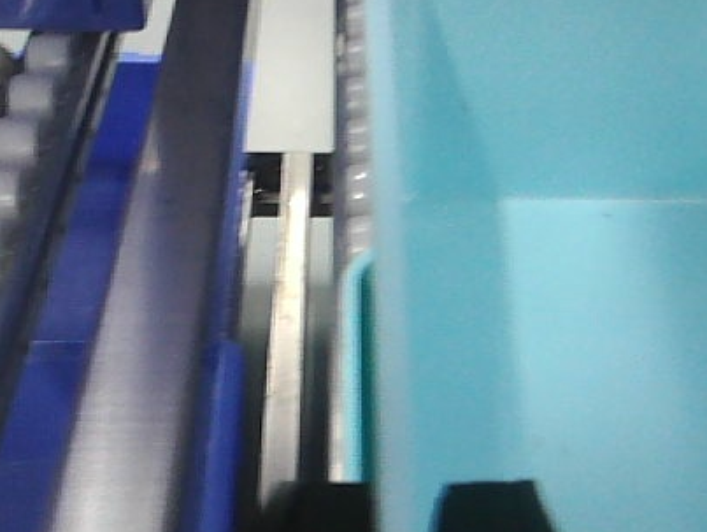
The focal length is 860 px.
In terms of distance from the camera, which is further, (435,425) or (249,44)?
(249,44)

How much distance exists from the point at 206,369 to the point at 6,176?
181 millimetres

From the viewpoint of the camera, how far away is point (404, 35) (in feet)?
0.720

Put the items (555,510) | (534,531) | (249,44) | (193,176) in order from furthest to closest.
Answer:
(249,44), (193,176), (555,510), (534,531)

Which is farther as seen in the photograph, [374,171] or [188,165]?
[188,165]

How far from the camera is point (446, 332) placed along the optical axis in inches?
8.80

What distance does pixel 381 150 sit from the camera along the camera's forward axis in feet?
0.461

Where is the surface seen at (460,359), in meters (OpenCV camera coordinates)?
(0.027, 0.024, 0.221)

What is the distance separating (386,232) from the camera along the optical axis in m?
0.129

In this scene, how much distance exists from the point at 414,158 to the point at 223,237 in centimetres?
15.0

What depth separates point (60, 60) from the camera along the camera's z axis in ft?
1.670

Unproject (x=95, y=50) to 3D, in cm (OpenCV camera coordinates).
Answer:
(-15.1, -12.6, 52.6)

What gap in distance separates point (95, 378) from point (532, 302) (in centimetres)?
16.5

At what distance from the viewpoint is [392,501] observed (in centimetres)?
9.6

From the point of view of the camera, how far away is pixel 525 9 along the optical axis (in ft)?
0.763

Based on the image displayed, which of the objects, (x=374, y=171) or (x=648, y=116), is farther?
(x=648, y=116)

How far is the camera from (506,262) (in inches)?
9.24

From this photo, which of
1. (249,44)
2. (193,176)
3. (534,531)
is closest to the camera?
(534,531)

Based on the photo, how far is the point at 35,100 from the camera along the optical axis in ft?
1.595

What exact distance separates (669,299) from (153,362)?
185 millimetres

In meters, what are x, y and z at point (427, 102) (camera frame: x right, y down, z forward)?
(0.020, -0.045, 0.239)

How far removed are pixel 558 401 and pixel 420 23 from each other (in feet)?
0.344

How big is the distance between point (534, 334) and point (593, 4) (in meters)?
0.089
